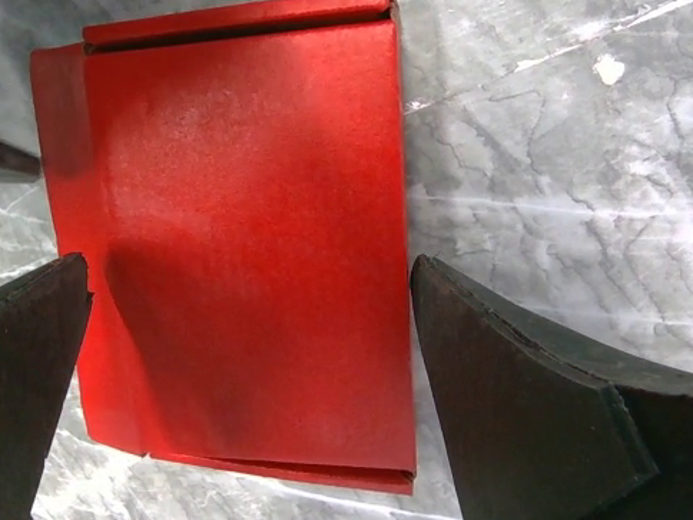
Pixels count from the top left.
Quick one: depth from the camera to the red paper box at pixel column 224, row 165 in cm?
14.2
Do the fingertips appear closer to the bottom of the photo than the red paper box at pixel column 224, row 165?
yes
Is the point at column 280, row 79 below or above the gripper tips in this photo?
above
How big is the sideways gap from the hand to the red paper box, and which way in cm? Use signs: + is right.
-0.6
